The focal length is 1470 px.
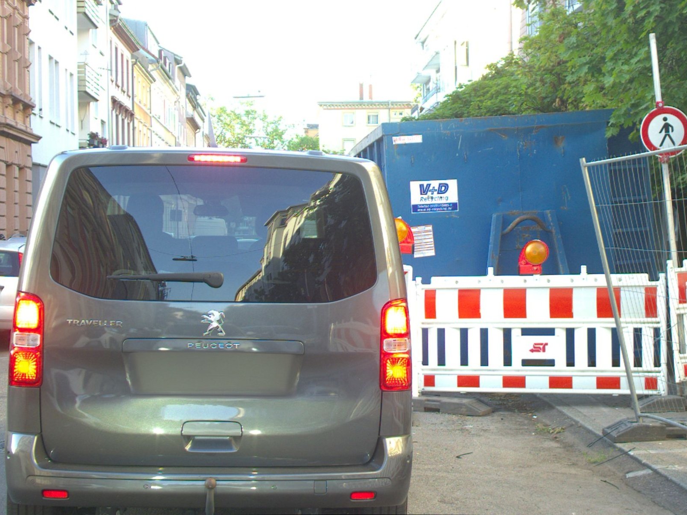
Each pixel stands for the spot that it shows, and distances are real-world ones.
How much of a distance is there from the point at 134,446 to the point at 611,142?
8.58 m

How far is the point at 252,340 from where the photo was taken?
6.30 metres

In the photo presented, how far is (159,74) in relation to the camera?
257 ft

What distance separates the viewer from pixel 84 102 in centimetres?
5055

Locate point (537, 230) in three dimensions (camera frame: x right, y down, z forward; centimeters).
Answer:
(183, -25, 1383)

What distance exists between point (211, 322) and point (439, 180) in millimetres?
7679

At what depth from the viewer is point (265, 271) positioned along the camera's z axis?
640 centimetres

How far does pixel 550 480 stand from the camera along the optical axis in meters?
9.32

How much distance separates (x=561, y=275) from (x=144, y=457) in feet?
26.8

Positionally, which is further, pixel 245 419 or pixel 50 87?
pixel 50 87

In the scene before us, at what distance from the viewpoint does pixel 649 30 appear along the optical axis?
13.5 metres

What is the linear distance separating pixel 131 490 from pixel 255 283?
40.2 inches

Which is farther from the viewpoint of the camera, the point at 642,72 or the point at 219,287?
the point at 642,72

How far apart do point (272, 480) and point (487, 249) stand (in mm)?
7769

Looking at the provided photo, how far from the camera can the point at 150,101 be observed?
243 feet

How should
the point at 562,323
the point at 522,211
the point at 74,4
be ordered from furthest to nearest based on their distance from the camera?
the point at 74,4, the point at 522,211, the point at 562,323

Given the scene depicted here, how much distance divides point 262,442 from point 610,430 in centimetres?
574

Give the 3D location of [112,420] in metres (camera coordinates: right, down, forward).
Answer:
(-0.99, 0.69, 6.31)

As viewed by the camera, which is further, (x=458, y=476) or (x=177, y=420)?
(x=458, y=476)

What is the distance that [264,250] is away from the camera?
249 inches

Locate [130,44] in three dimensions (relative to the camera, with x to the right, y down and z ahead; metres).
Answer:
(-9.47, -9.43, 65.52)

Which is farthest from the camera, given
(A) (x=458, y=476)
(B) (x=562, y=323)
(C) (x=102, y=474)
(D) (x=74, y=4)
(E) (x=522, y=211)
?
(D) (x=74, y=4)

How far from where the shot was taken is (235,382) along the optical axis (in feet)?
20.7
